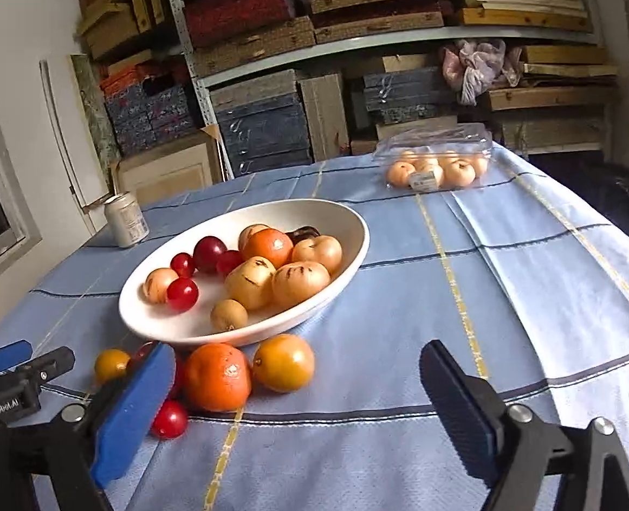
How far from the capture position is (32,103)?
100.0cm

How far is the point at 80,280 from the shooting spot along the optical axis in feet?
1.445

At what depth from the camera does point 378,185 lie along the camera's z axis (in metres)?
0.498

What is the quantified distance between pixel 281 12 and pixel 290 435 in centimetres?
133.3

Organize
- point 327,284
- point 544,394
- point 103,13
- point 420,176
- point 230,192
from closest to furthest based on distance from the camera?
point 544,394 < point 327,284 < point 420,176 < point 230,192 < point 103,13

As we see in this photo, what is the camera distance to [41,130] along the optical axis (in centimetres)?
107.7

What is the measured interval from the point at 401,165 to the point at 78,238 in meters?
1.526

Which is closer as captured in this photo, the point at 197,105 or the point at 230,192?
the point at 230,192

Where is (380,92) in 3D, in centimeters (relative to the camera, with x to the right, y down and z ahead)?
(27.5, -65.9, 122.4)

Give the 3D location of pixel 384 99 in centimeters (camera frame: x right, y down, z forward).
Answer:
(29.0, -62.9, 123.1)

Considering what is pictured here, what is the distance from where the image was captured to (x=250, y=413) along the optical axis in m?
0.197

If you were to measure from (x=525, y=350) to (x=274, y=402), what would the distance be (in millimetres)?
171

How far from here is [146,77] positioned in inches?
55.62

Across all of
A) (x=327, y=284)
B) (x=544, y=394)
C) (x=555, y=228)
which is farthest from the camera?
(x=555, y=228)

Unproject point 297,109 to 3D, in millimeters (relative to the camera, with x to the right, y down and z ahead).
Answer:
(-66, -625, 1327)

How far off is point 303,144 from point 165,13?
3.190 ft

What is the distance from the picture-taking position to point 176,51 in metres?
1.522

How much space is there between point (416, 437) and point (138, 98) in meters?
1.814

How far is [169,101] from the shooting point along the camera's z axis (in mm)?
1398

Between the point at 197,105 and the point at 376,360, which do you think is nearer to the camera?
the point at 376,360

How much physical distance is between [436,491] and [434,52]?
5.095ft

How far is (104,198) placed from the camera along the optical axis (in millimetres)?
1472

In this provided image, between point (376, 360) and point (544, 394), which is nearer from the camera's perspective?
point (544, 394)
